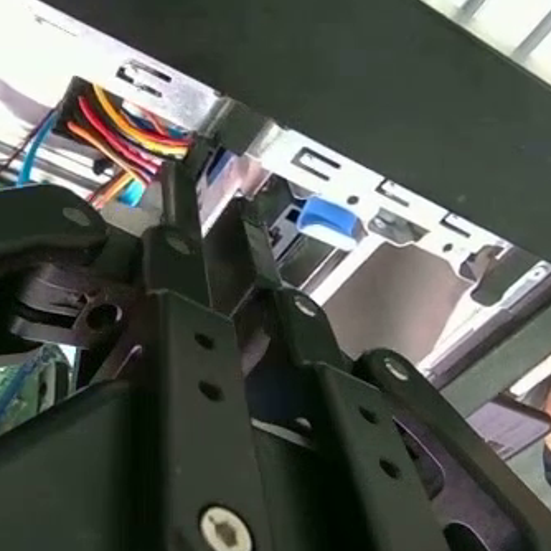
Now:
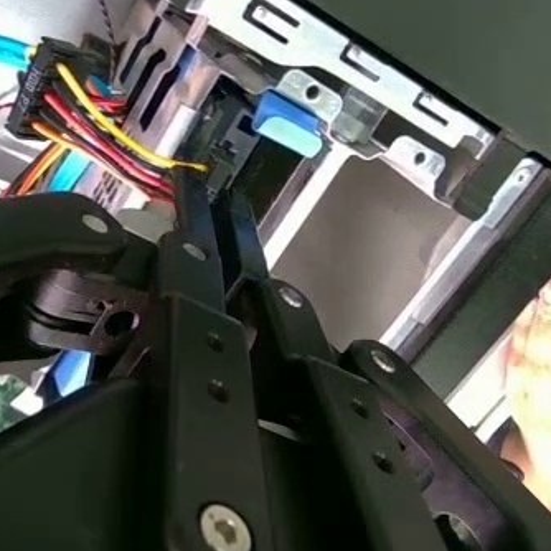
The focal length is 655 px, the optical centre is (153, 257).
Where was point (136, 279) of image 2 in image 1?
moved
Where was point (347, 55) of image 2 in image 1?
[382, 187]
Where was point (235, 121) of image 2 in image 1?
[284, 212]
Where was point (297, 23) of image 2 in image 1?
[339, 166]
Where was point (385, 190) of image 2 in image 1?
hidden
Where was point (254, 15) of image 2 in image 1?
[302, 160]
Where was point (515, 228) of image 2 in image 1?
[530, 310]
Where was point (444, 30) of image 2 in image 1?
[470, 176]
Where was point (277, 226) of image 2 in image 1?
[317, 287]
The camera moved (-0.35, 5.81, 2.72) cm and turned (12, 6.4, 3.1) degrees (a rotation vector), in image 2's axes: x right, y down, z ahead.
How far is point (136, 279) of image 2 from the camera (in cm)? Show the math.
In image 1: it moved, so can't triangulate
Depth by eye ≈ 11.5 cm
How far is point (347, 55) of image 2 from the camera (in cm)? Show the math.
In image 1: (382, 187)
Lens distortion: small
Corrected for the turn = (382, 187) rotated by (-12, -6.4, -3.1) degrees = (302, 315)
Shift in y = 315 − 55 = 260 px
Pixels from centre = 315 − 257 = 58 px
Depth = (focal length × move down − pixels from centre × move ahead) / shift = (655 × 5.81 − 58 × 2.72) / 260 = (3805.55 − 157.76) / 260 = 3647.79 / 260 = 14.0 cm
